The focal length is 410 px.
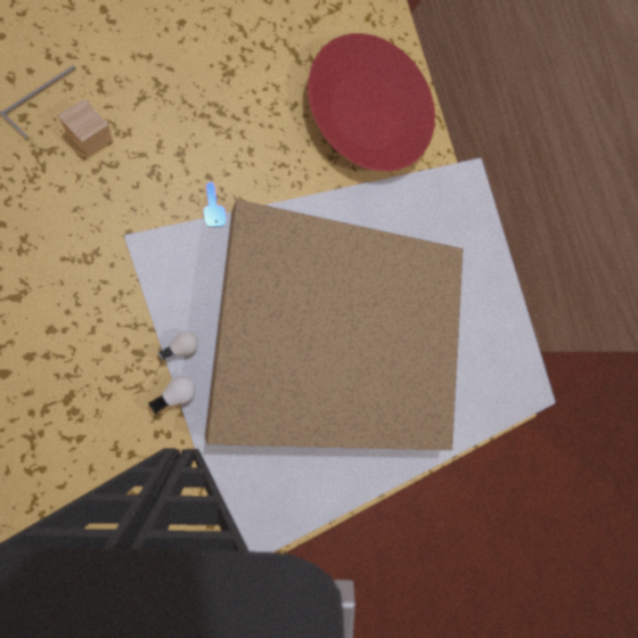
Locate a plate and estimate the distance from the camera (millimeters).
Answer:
(371, 101), 477 millimeters

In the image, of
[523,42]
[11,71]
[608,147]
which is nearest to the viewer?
[11,71]

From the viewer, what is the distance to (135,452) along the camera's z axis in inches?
14.65

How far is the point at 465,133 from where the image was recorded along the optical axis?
33.45 inches

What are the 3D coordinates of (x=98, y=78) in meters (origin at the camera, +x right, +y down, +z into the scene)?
(-0.207, -0.226, 0.386)

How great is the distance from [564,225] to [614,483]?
1.201 m

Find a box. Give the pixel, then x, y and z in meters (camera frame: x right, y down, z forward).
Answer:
(334,335), at (0.015, 0.016, 0.404)

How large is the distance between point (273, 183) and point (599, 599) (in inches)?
68.65

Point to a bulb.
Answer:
(174,393)

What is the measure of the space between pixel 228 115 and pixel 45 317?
0.861 ft

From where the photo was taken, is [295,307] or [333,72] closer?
[295,307]

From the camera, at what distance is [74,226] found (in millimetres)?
370

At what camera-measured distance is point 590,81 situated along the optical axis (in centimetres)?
61.2

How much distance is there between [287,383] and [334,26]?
1.346 feet

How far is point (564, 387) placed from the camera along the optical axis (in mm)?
1397

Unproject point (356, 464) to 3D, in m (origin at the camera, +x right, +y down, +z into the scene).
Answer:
(0.040, 0.156, 0.441)

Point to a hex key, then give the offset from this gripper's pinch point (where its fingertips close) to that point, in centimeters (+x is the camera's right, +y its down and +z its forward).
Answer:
(29, 97), offset (-20.6, -24.4, 21.3)

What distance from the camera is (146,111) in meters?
0.398

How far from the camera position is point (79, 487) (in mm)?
356

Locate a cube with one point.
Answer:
(86,127)

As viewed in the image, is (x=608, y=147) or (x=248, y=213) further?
(x=608, y=147)

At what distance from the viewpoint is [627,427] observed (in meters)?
1.483
